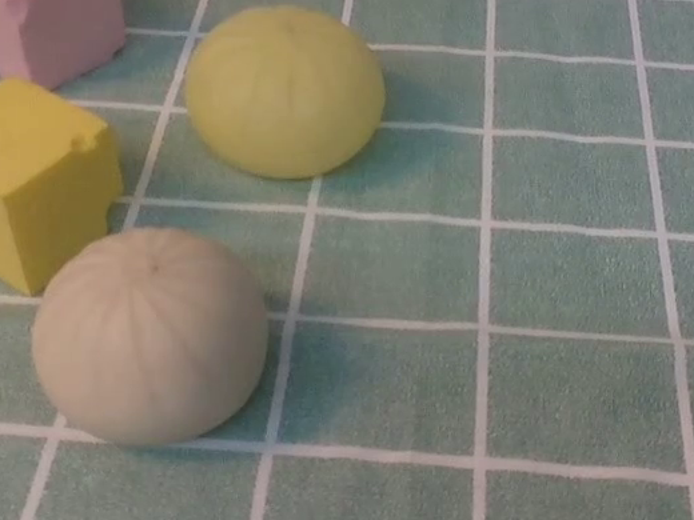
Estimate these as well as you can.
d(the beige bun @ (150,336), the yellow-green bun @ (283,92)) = 0.093m
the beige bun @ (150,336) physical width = 0.052m
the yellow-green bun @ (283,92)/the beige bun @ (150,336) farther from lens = the yellow-green bun
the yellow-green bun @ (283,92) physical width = 0.056m
